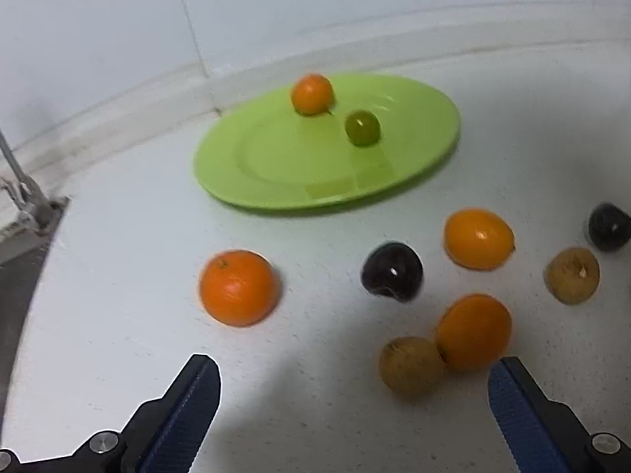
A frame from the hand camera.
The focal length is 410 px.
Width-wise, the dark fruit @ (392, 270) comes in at 2.9 cm.
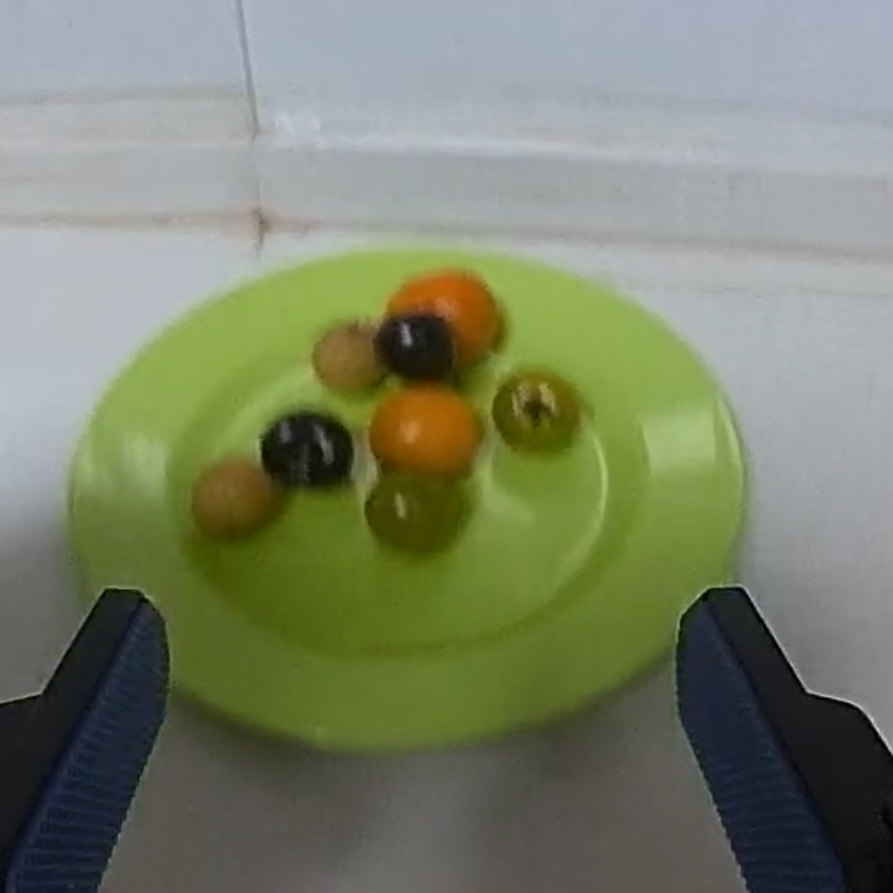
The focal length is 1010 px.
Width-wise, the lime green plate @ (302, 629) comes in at 21.4 cm.
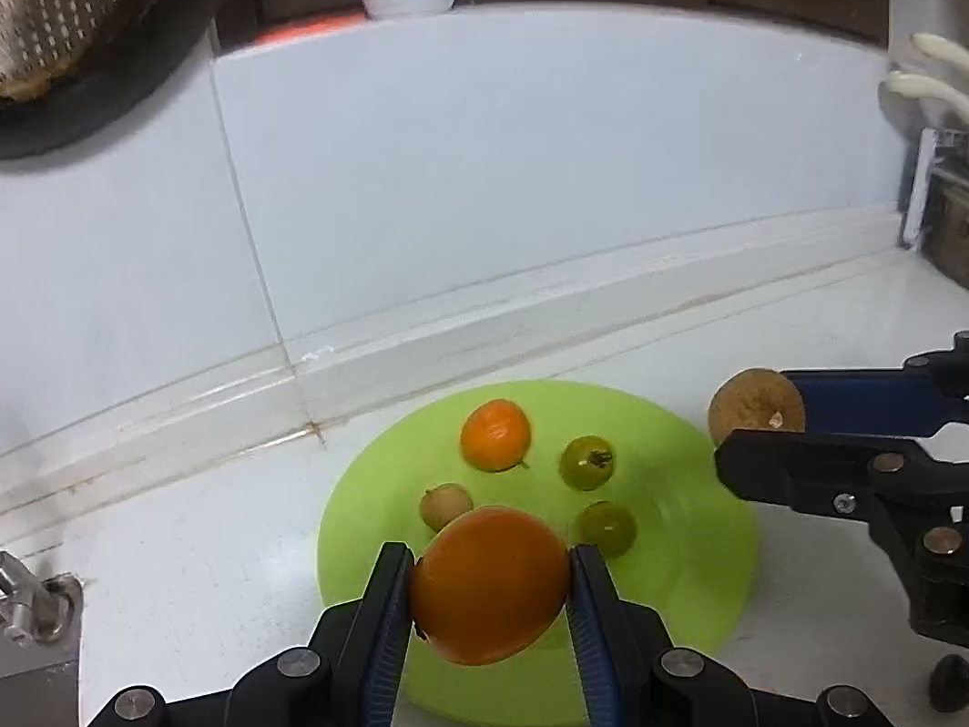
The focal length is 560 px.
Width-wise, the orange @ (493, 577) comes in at 3.3 cm.
